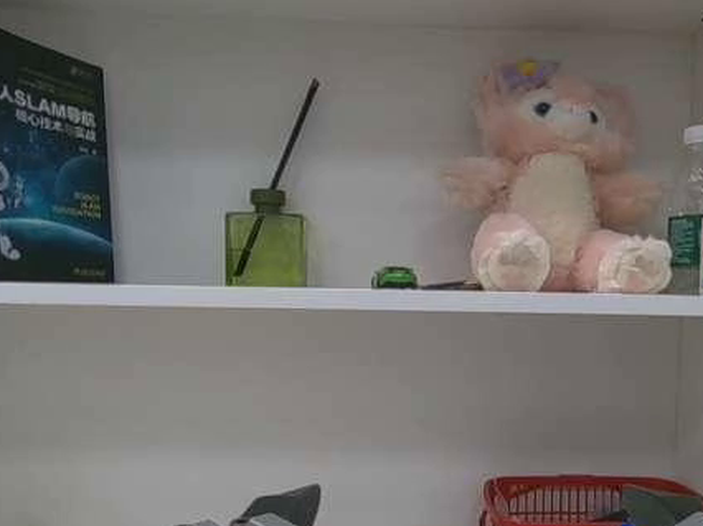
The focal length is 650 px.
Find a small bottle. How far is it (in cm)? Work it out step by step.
Pixel: (266, 236)
Edges: (226, 237), (304, 237)
Span in pixels = 304 - 226 = 78 px
Actual span ~ 8.9 cm
Depth = focal length * actual span / span in pixels = 650 * 8.9 / 78 = 74.2 cm
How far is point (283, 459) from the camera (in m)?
0.811
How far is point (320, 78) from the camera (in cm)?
77.2
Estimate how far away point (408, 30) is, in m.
0.770
